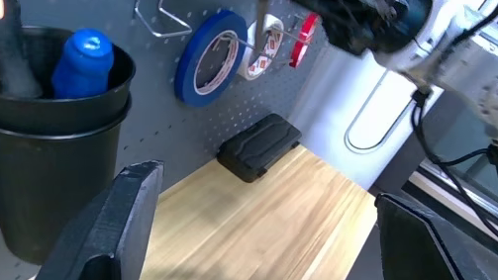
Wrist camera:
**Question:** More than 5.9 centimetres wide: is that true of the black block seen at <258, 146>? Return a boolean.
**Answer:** true

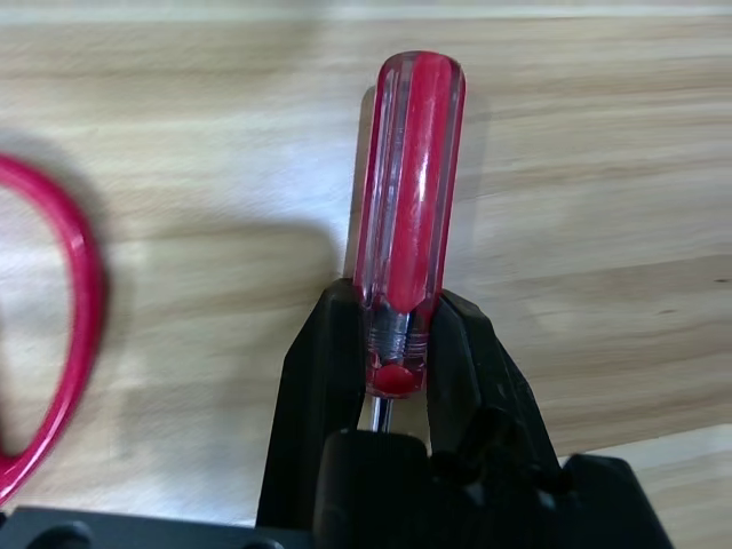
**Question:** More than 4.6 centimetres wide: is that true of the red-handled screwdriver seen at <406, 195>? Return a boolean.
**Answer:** false

